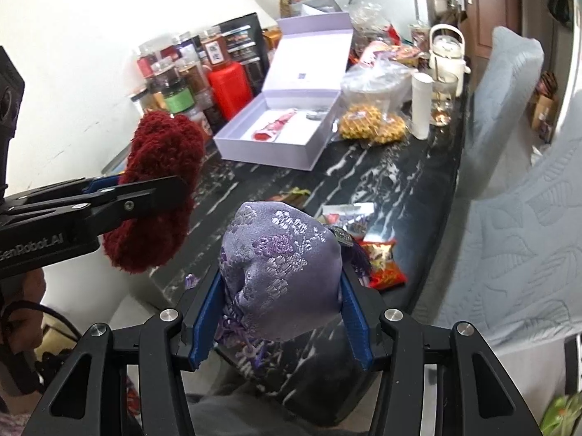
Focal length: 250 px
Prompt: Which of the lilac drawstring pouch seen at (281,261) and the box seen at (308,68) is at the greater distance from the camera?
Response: the box

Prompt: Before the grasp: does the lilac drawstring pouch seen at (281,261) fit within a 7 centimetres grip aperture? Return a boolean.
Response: true

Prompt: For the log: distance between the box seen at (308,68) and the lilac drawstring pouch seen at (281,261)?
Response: about 62 centimetres

